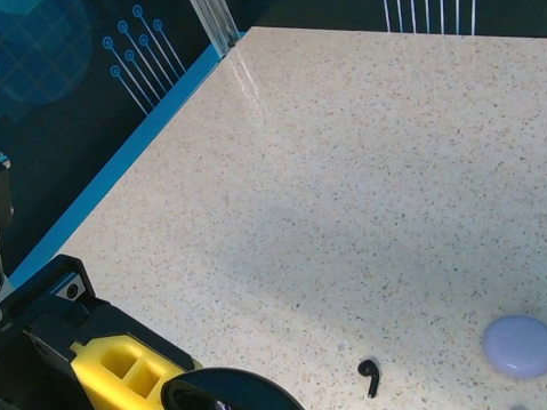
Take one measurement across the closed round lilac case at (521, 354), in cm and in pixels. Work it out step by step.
Real span ≈ 4.9 cm
Edge pixels: (521, 315), (521, 378)
Apparent span = 378 − 315 = 63 px
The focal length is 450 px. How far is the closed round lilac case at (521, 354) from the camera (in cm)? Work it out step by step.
Depth = focal length × real span / apparent span = 450 × 4.9 / 63 = 35.0 cm
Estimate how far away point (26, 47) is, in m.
0.630
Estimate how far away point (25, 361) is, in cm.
15.1
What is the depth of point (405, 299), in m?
0.411
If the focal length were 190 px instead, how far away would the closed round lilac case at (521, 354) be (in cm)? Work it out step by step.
Depth = focal length × real span / apparent span = 190 × 4.9 / 63 = 14.8 cm
